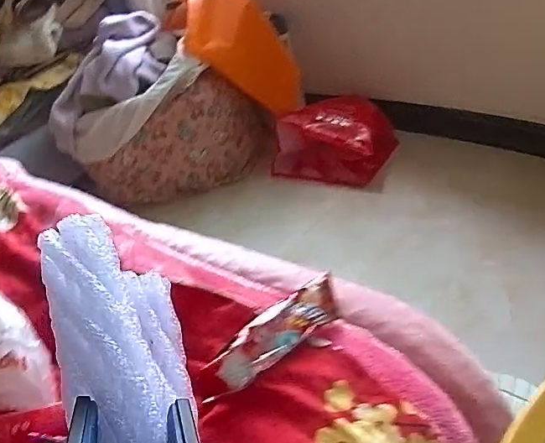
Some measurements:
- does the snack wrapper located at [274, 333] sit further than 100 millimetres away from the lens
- yep
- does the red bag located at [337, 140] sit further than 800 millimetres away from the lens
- yep
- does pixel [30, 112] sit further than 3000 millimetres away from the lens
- nope
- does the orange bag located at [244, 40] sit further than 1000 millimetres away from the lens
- yep
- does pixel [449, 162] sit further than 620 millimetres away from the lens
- yep
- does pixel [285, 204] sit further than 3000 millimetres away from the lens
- nope
